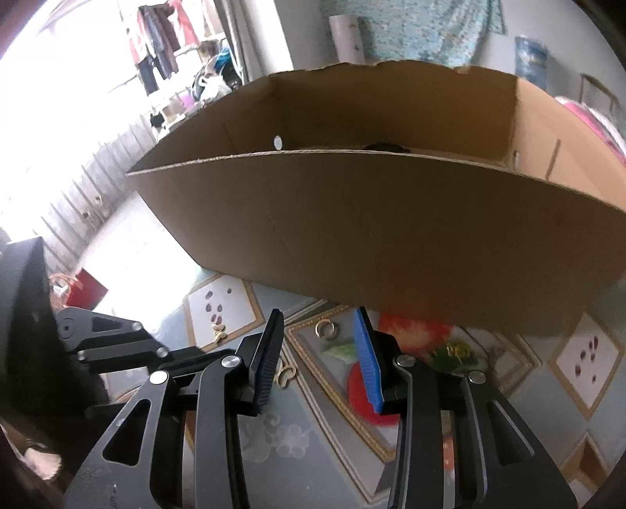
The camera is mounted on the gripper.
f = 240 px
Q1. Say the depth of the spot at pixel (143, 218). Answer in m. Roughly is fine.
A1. Around 1.29m.

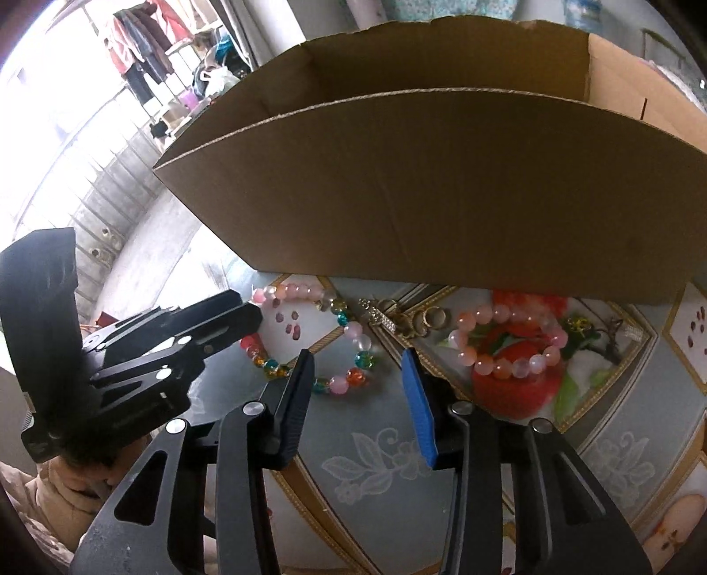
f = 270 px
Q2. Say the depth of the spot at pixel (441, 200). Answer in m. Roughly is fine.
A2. Around 0.09m.

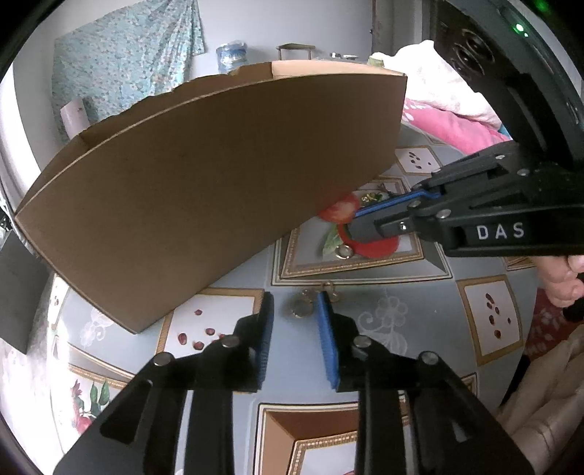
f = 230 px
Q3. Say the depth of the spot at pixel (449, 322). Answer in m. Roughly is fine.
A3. Around 0.12m.

